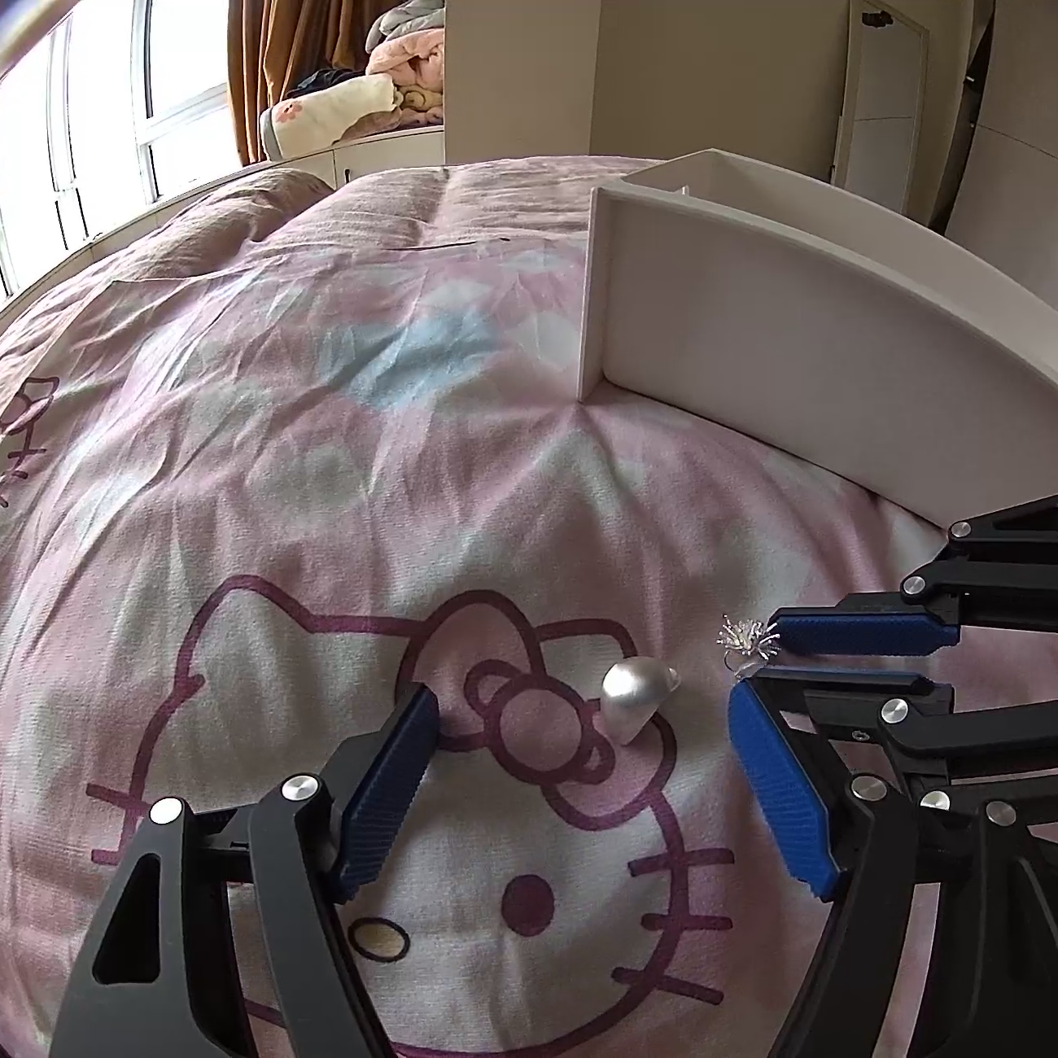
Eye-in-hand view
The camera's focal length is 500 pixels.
- Would the white box at (748, 295) be left of centre in a horizontally flipped copy of this image?
- yes
- Poking the white box at (748, 295) so it moves toward the image's vertical centre line: right or left side?
- right
